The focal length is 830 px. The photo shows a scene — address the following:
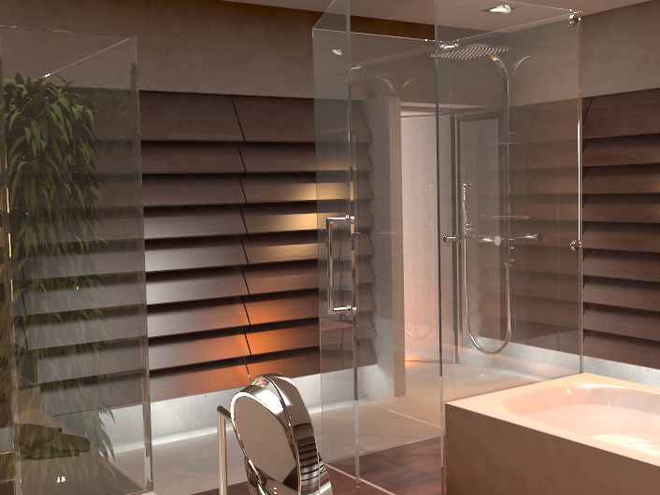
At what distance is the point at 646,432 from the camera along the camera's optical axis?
10.8ft

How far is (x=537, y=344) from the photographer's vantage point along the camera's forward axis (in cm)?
381

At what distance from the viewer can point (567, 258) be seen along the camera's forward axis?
3.91m

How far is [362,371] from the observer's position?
4363mm

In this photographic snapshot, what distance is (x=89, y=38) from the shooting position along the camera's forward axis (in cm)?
205

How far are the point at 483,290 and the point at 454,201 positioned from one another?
42 cm

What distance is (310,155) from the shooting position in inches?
212

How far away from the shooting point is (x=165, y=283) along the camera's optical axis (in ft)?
15.9

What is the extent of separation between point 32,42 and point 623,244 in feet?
14.7

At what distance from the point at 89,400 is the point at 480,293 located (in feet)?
6.44

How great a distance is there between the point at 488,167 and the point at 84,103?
2007 mm

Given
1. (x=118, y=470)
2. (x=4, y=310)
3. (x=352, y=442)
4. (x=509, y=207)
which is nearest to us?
(x=4, y=310)

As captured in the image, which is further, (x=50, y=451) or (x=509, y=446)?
(x=509, y=446)

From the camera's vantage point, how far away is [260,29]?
5160 millimetres

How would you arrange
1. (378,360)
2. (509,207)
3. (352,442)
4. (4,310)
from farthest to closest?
(378,360)
(509,207)
(352,442)
(4,310)

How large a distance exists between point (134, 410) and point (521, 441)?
5.26ft

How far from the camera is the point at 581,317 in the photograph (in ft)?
13.1

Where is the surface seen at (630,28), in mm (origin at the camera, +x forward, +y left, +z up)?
(5486, -1971, 1439)

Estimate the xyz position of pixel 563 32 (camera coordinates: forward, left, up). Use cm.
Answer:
(382, -107, 99)

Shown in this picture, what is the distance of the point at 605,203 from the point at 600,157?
1.03 feet

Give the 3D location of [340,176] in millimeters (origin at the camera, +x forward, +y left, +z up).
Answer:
(3485, -45, 301)

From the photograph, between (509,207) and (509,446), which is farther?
(509,207)

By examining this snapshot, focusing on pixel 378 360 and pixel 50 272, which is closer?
pixel 50 272
